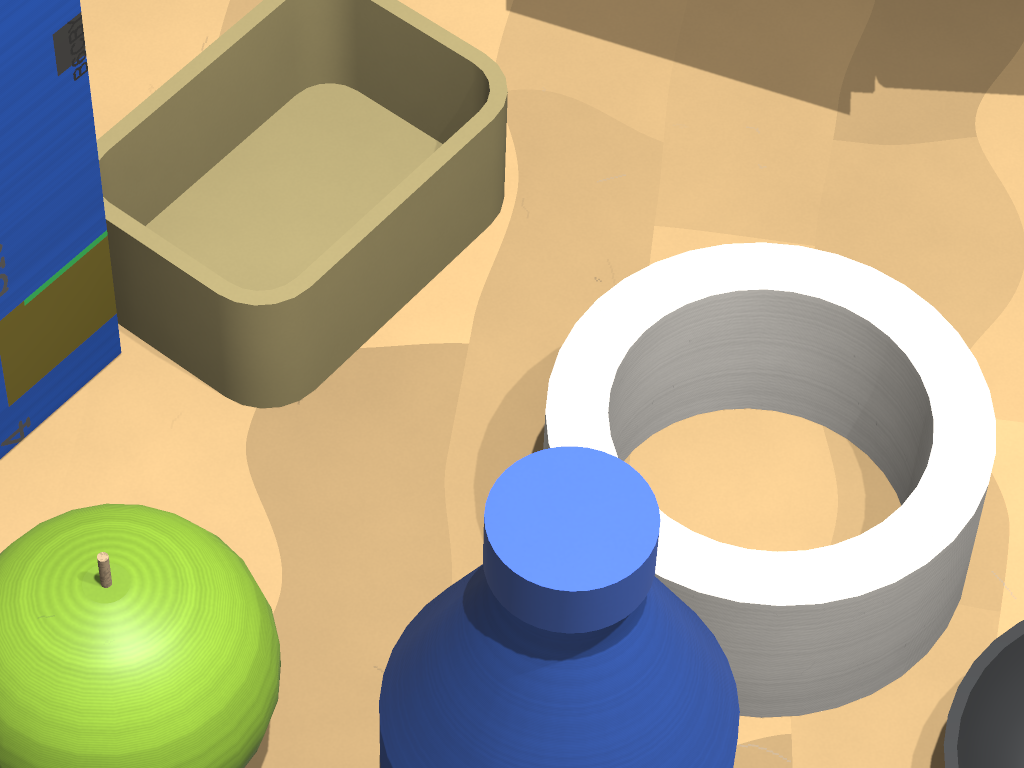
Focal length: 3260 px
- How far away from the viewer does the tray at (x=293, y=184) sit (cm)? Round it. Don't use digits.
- Eighty-six centimetres
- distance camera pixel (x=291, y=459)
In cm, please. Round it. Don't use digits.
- Eighty-one centimetres
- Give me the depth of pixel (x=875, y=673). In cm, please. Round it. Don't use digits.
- Seventy-six centimetres
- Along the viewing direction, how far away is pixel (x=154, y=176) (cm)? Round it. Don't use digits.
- Eighty-four centimetres
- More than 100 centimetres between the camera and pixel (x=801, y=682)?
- No
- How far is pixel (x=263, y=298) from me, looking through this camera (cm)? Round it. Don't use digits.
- Seventy-nine centimetres
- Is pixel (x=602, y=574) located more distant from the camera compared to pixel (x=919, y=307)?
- No
